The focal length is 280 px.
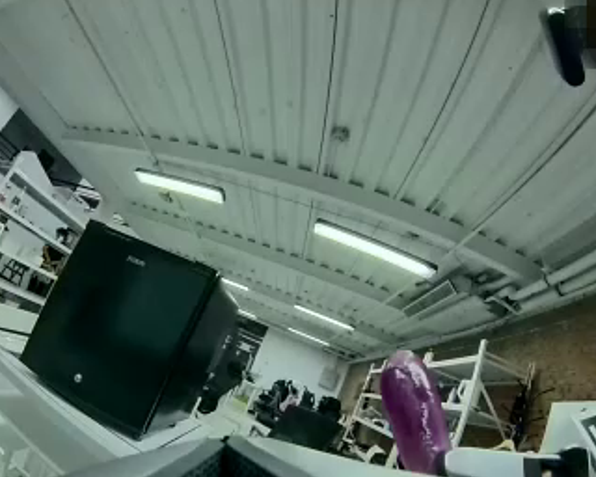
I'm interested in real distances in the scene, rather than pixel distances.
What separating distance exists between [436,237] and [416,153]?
80.7cm

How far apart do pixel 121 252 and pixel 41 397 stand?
17.75 inches

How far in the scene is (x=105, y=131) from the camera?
300.7 cm

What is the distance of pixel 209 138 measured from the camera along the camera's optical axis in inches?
108.50

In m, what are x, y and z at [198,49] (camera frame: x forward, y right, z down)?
(1.897, -0.649, -1.444)

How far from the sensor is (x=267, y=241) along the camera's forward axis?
14.158 feet

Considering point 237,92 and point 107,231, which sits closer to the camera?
point 107,231

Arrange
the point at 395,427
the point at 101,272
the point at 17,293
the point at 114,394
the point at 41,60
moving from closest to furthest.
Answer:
the point at 395,427 < the point at 114,394 < the point at 101,272 < the point at 41,60 < the point at 17,293

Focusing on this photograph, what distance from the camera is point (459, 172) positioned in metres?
2.160

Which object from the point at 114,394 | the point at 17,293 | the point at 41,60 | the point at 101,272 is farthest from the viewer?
the point at 17,293

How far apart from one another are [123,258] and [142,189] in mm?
4016

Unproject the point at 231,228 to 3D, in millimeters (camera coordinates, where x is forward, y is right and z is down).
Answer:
(4342, -1011, -178)

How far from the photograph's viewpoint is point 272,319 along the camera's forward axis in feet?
18.115

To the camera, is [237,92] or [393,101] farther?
[237,92]

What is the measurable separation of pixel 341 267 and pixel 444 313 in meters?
1.520

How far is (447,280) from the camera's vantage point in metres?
3.039

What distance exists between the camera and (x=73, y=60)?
2.062 m

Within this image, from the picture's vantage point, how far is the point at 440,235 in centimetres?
255.5

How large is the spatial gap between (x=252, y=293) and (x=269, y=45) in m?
4.354

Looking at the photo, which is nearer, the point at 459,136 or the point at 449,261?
the point at 459,136

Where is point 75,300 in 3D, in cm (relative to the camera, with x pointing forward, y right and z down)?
(58.5, -58.8, 14.7)

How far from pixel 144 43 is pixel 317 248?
3066mm

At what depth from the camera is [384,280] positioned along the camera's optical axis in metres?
4.070
